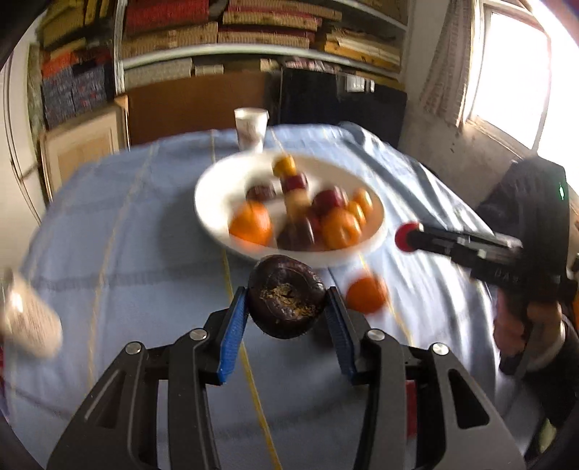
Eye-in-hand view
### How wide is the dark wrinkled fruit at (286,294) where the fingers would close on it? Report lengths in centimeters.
4cm.

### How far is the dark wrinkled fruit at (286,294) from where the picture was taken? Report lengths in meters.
0.11m.

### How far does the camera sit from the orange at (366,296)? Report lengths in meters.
0.18m.

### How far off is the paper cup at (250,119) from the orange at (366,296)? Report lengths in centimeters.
39cm.

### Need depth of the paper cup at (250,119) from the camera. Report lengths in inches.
16in.

